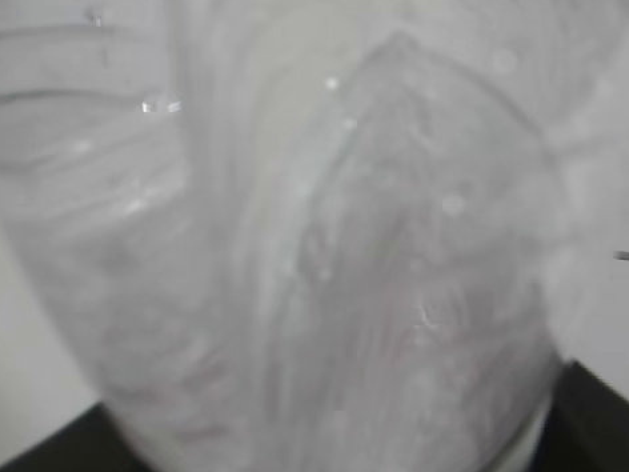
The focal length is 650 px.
Determine whether pixel column 63, row 460 is positioned at a distance of less than 17 cm from the camera. Return JSON.
=> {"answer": true}
If I drew a straight line from pixel column 579, row 426 to pixel column 596, row 428, how long would it be? I need it in centimetres. Return JSON.
=> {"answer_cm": 0.2}
Is pixel column 575, row 410 more distant from the camera than 20 cm? Return JSON.
=> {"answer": false}
Let me check the distance from pixel column 63, row 460 to pixel column 575, row 410. I need it in centimetres. Return JSON.
=> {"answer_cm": 5.8}
please estimate depth for pixel column 579, row 426
I need it in centimetres. Return JSON.
=> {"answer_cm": 7.5}
Report the depth value at pixel column 581, row 455. I need it in centimetres. Return JSON.
=> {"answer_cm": 6.9}
How far from the camera would you say pixel column 596, row 428 is? I need it in centimetres. Return JSON.
=> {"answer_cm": 7.4}
